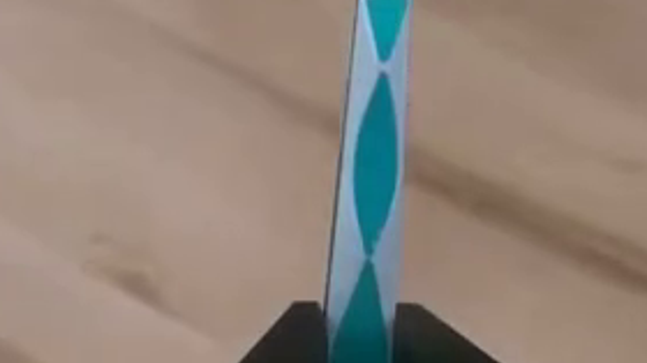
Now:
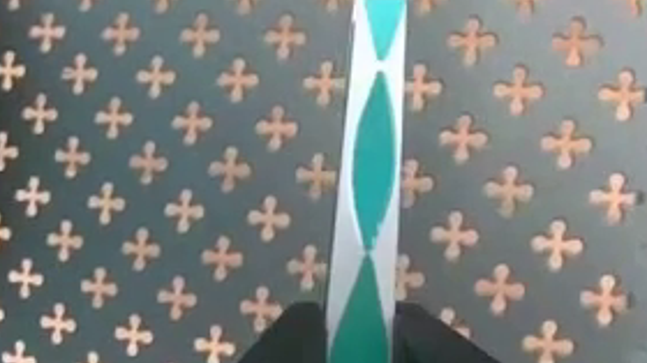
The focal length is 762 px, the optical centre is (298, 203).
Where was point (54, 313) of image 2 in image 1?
out of view
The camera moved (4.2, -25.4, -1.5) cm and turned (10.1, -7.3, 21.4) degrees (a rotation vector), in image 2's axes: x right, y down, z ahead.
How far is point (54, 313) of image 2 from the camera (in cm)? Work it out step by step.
In image 1: out of view, so can't triangulate
Depth by eye ≈ 15.1 cm
